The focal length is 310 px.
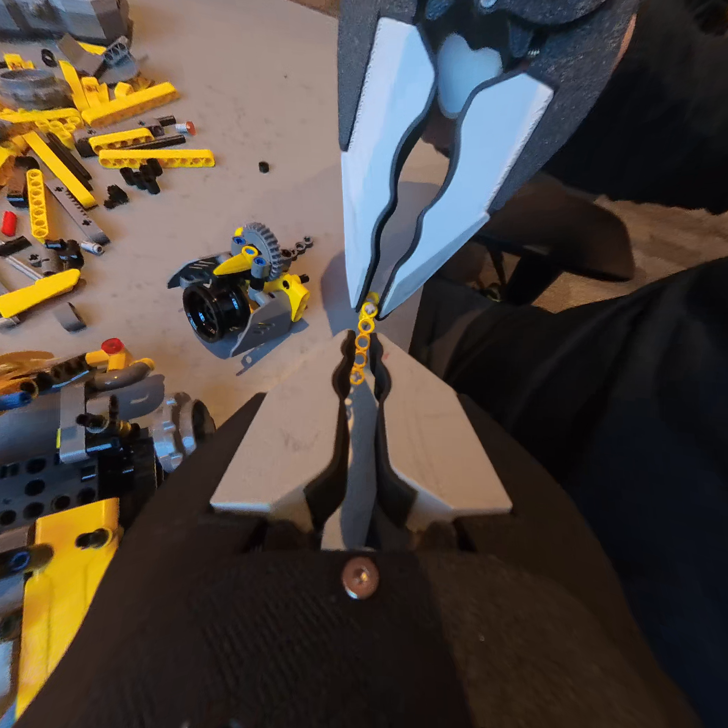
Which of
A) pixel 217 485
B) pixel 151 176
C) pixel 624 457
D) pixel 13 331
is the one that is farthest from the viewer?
pixel 151 176

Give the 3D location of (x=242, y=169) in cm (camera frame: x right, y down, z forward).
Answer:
(-9.2, -14.8, 23.2)

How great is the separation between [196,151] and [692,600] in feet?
1.172

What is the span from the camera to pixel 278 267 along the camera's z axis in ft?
0.510

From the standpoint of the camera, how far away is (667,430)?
0.449 feet

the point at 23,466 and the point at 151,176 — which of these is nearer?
the point at 23,466

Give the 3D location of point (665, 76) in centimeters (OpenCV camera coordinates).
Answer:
(18.1, -17.2, 18.3)

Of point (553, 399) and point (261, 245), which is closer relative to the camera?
point (261, 245)

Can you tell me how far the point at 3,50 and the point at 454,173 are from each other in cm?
37.2

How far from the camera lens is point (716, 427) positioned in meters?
0.128

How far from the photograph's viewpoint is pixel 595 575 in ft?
0.176

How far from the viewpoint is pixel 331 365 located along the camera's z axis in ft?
0.351

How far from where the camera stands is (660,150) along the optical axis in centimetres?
21.6

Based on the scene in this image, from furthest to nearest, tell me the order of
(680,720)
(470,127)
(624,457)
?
(624,457) > (470,127) > (680,720)

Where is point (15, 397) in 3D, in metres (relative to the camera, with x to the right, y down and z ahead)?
(-0.103, 0.010, 0.090)

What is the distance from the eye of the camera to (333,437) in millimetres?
80

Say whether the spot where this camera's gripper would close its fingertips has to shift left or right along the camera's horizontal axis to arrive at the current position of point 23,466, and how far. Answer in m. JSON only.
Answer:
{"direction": "left", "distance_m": 0.128}

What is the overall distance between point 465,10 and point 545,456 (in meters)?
0.190

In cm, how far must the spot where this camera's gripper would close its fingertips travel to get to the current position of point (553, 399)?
11.8

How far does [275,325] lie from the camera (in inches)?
6.70

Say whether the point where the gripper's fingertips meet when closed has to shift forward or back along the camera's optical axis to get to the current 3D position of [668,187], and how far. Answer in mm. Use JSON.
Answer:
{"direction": "forward", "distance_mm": 89}

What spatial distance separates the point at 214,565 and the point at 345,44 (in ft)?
0.524

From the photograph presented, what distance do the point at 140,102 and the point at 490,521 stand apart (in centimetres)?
34.2

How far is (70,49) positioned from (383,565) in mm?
390

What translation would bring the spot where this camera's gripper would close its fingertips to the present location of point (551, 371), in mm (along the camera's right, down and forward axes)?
(116, 19, 36)

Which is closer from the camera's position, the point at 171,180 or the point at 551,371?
the point at 551,371

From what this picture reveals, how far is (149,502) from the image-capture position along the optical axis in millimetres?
65
